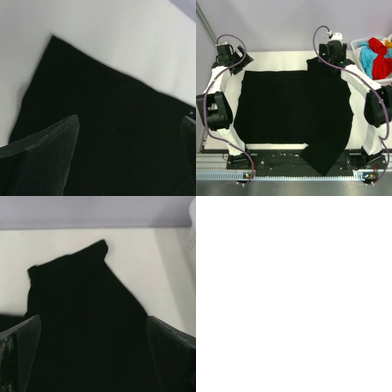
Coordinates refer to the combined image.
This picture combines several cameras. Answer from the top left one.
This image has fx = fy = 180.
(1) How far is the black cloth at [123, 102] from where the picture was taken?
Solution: 32.5 centimetres
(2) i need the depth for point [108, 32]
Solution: 30.5 centimetres
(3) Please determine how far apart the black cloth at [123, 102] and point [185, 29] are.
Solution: 22.2 centimetres
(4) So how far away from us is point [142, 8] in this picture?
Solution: 32.4 centimetres
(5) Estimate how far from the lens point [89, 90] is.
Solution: 30.1 centimetres
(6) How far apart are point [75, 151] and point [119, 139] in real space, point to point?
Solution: 8.1 centimetres
